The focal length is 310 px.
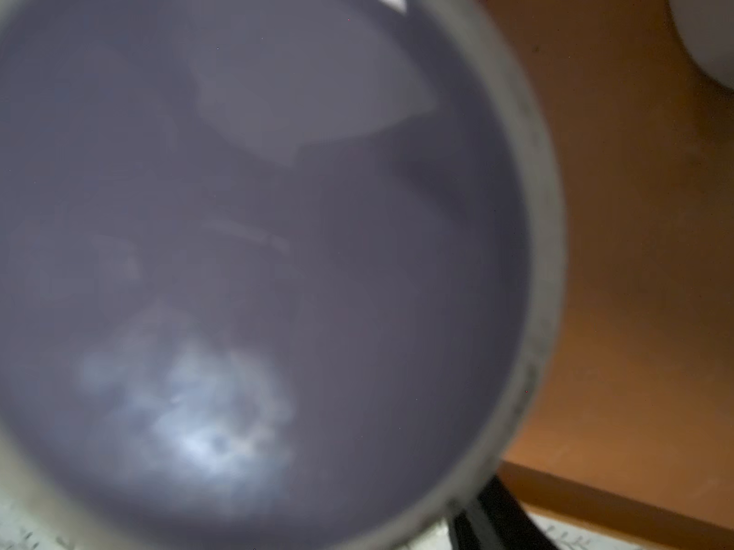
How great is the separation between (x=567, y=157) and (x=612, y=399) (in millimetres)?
91

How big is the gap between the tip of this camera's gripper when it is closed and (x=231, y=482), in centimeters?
5.4

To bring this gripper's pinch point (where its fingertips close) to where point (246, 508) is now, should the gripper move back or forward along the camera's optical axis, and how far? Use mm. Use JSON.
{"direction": "back", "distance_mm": 31}

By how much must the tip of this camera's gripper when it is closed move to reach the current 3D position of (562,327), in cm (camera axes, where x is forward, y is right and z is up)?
(2.5, 7.6, 3.0)

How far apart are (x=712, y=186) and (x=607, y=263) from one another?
0.045 meters

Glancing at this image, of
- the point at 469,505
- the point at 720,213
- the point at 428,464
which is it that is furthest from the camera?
the point at 720,213

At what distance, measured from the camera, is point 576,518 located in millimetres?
120

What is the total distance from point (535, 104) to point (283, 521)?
0.522ft

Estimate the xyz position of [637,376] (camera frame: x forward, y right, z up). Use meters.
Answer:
(0.123, 0.106, -0.037)

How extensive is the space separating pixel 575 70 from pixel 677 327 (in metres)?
0.099

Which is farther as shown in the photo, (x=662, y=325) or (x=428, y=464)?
(x=662, y=325)

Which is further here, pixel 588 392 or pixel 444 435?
pixel 588 392

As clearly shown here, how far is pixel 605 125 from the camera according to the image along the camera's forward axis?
0.368 feet

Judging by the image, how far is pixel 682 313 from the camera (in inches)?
4.73

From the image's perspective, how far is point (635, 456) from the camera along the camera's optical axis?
0.127 m

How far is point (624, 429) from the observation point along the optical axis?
0.126 meters

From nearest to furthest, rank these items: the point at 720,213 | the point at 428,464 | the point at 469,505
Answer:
the point at 469,505 → the point at 428,464 → the point at 720,213

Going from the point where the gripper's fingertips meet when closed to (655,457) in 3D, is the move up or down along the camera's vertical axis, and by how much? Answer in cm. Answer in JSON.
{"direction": "down", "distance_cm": 2.0}

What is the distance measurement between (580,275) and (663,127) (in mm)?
57

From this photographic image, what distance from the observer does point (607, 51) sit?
0.109 m

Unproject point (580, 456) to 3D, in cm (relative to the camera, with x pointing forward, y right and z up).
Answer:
(12.7, 8.6, -6.9)

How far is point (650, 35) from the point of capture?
109mm

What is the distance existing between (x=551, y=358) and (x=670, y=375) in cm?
4.7

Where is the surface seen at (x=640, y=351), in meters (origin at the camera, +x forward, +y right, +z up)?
(0.122, 0.107, -0.028)

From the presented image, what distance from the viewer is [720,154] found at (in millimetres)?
113

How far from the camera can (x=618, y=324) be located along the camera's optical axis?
0.396ft
